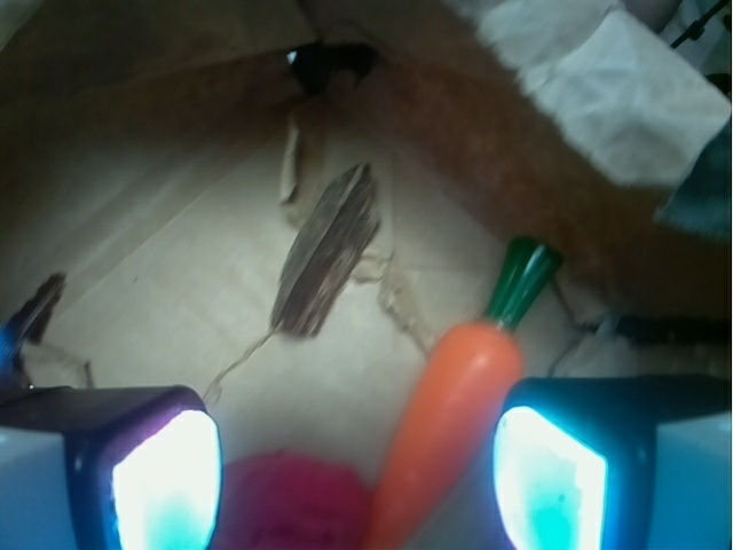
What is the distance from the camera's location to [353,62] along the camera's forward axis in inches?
5.65

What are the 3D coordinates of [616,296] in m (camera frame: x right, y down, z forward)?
(0.093, 0.005, 0.125)

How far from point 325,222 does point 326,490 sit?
8.5cm

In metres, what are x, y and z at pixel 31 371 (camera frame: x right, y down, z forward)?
(-0.119, 0.034, 0.132)

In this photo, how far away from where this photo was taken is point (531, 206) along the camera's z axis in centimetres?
14.7

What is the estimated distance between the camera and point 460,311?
149mm

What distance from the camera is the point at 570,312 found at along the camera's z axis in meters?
0.145

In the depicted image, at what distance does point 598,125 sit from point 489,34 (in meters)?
0.024

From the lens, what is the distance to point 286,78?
0.160 metres

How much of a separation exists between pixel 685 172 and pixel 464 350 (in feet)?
0.257

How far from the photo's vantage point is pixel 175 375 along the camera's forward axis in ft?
0.448

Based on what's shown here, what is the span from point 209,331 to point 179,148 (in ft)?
0.253

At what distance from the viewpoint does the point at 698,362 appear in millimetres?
97

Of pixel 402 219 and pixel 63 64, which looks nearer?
pixel 63 64

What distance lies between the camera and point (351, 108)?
16.0 centimetres

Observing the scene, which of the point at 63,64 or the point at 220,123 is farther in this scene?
the point at 220,123

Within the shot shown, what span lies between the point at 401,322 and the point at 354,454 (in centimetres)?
5.1

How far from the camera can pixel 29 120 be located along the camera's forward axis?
122mm

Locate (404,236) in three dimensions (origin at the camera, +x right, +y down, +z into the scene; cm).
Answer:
(2.3, -1.8, 15.5)

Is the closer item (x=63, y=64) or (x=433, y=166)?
(x=63, y=64)

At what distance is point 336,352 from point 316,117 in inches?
3.91
